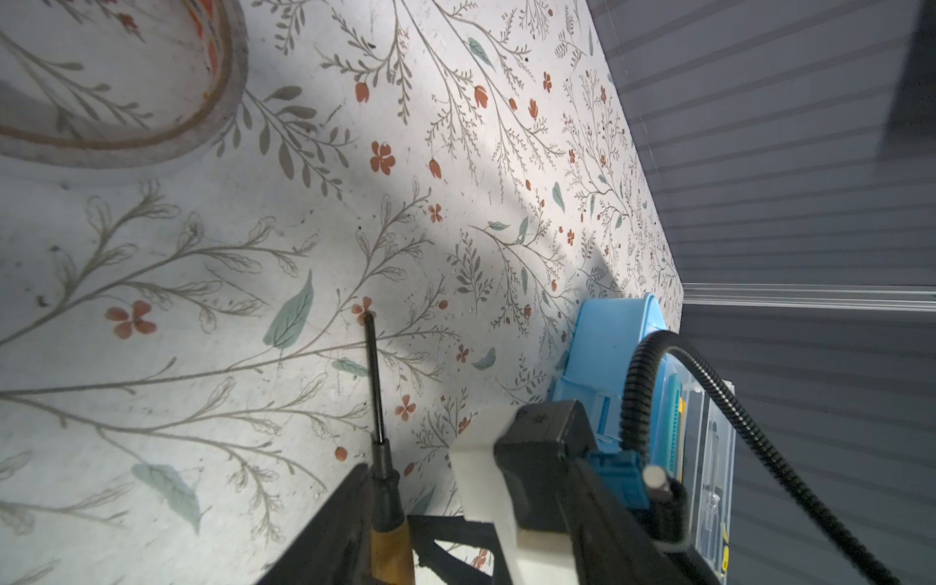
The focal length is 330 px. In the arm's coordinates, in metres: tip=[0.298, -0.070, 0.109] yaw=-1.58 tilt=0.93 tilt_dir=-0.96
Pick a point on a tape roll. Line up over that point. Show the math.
Tape roll: pixel (225, 96)
Going straight down, the gripper lands at: (317, 409)
Error right in the picture ≈ -0.043 m
Error up in the picture ≈ 0.114 m
Picture right, in the arm's axes = (cos(yaw), sin(yaw)) = (cos(-1.58), sin(-1.58)) = (-0.009, -1.000)
Picture up, in the arm's axes = (-sin(yaw), cos(yaw)) = (1.000, -0.009)
Move = error right × picture right + error up × picture up = -0.043 × (-0.009, -1.000) + 0.114 × (1.000, -0.009) = (0.114, 0.042) m
Goal = tip + move = (0.298, -0.070) + (0.114, 0.042) = (0.412, -0.028) m
Length of the move = √(0.114² + 0.042²) = 0.121 m
Lined up before the move (within 0.02 m)? 0.121 ≥ 0.02, so no
